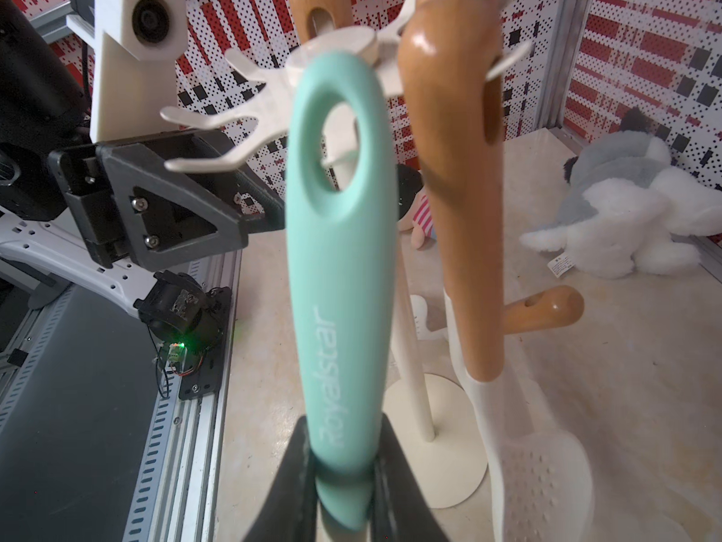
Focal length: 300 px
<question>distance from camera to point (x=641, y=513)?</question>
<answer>32.1 centimetres.</answer>
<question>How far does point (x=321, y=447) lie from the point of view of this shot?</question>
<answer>7.0 centimetres.</answer>
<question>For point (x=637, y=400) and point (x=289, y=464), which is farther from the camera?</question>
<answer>Point (x=637, y=400).</answer>
